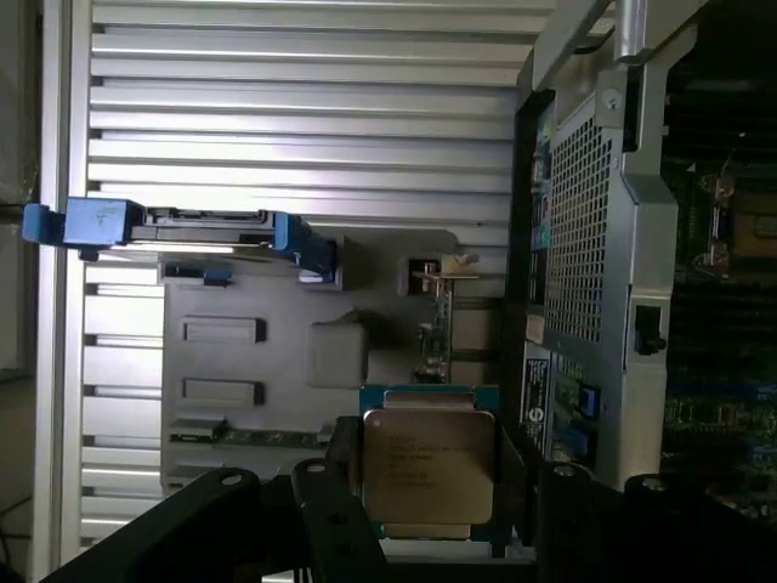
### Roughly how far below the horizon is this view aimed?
about 86 degrees

